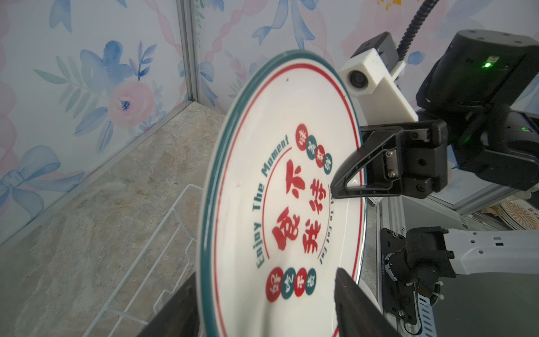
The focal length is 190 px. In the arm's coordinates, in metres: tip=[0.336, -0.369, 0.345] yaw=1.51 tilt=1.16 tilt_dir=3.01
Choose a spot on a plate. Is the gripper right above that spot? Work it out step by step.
Plate: pixel (279, 234)
Going straight down, the gripper lands at: (261, 285)
Offset right in the image ~ 0.011 m
Offset up in the image ~ 0.027 m
Image right, in the arm's axes = (cos(yaw), sin(yaw)) = (cos(1.51), sin(1.51)) = (0.061, 0.998)
Image up, in the arm's axes = (-sin(yaw), cos(yaw)) = (-0.998, 0.061)
Move = offset right * image right + offset up * image up = 0.011 * (0.061, 0.998) + 0.027 * (-0.998, 0.061) = (-0.026, 0.013) m
Target = tip + move = (0.336, -0.369) + (-0.026, 0.013) = (0.310, -0.356) m
Length of the move = sqrt((-0.026)**2 + 0.013**2) = 0.029 m
Lined up (within 0.02 m)? 0.029 >= 0.02, so no
